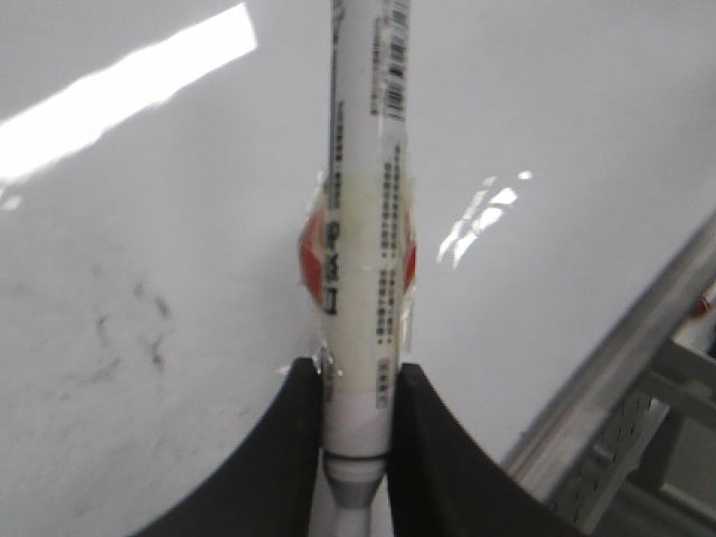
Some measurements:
What's the straight distance from the surface at (87, 169) over to the surface at (451, 303)? No need to be exact. about 12 cm
Is the surface at (482, 101) more in the foreground than the surface at (450, 377)? no
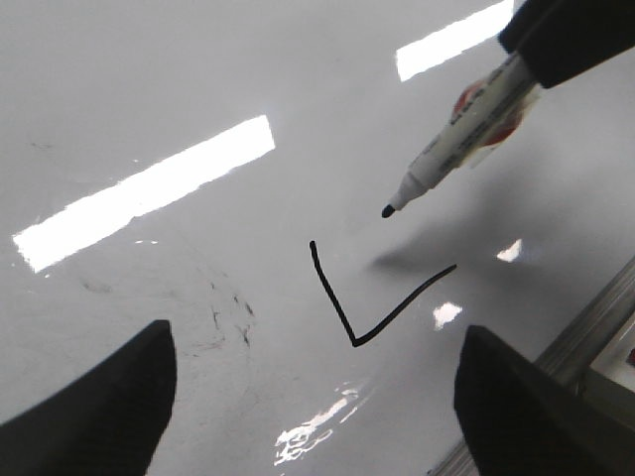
What's the straight distance from the surface at (247, 96) over to the surface at (606, 78)? No need to be exact. about 29 cm
Is the surface at (31, 137) more in the foreground than the surface at (203, 44)? yes
